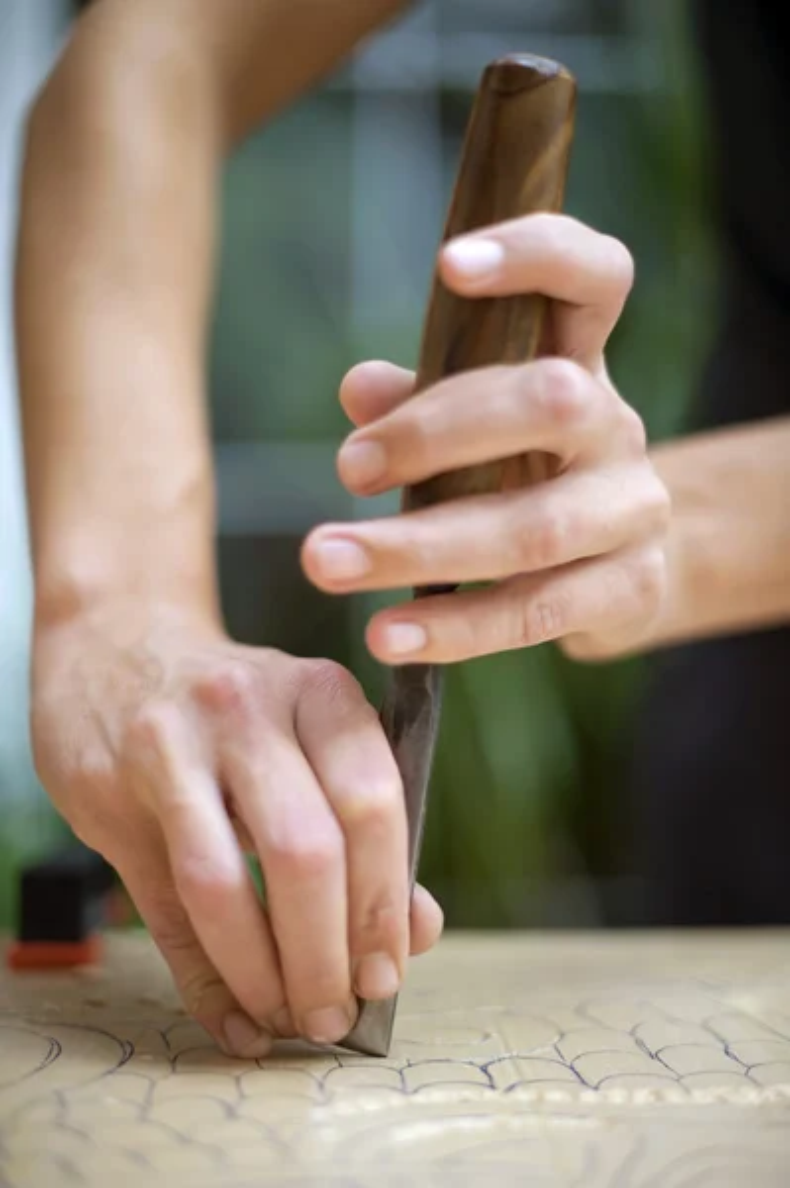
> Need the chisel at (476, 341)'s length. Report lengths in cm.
26.4
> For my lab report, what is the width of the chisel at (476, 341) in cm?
2.9
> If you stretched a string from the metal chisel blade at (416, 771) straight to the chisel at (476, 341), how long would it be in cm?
12.2
